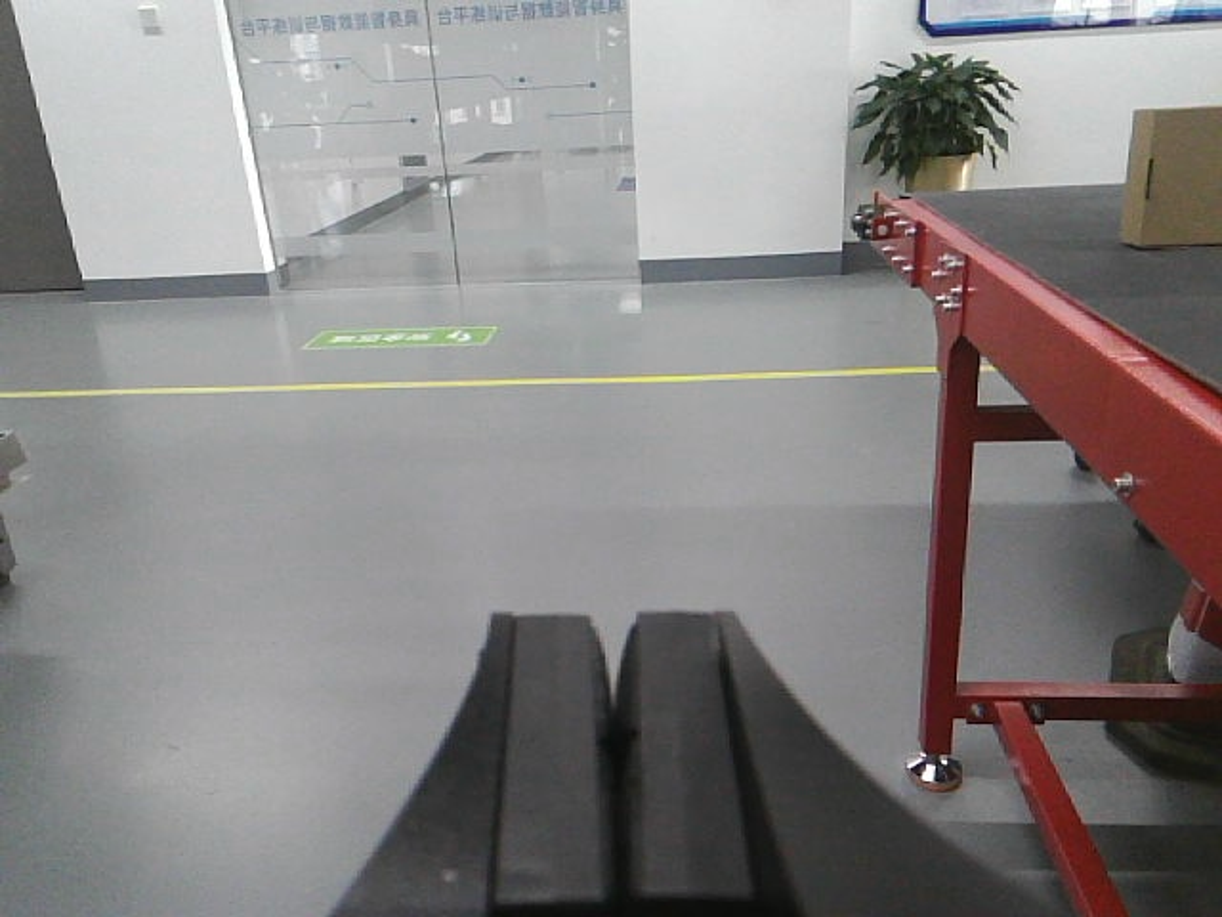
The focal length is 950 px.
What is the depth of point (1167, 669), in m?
1.492
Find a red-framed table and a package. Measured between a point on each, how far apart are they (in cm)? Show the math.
Red-framed table: pixel (1041, 335), depth ~ 88.4 cm
Package: pixel (1169, 176), depth ~ 106.3 cm
Gap in the image plane ~ 29.4 cm
Depth gap = 106.3 - 88.4 = 17.9 cm
Straight-line distance = sqrt(gap in the image plane**2 + depth gap**2) = sqrt(29.4**2 + 17.9**2) = 34.4 cm
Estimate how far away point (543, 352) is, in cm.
340.4
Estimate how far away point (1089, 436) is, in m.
0.754
